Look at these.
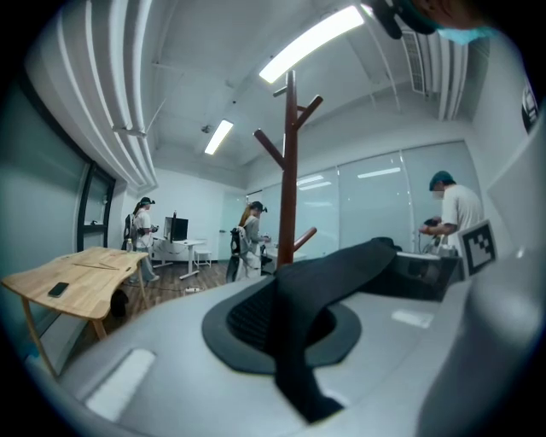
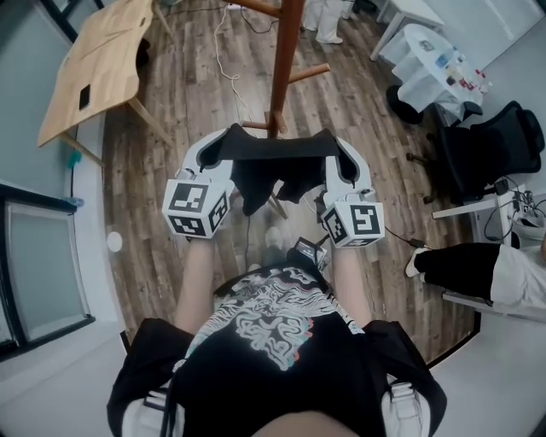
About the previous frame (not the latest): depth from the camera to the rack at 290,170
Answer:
Roughly 0.26 m from the viewpoint.
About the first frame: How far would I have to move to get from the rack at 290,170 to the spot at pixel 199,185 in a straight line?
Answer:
That's roughly 4.19 m.
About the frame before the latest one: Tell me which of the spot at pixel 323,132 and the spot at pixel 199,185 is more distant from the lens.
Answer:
The spot at pixel 199,185 sits farther back.
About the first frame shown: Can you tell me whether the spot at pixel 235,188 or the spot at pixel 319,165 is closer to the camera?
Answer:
The spot at pixel 319,165.
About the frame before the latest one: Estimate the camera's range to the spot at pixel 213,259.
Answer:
That's 3.74 m.
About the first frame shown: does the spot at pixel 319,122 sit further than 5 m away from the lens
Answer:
no
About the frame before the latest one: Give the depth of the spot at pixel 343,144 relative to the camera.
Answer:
2.22 m or so.
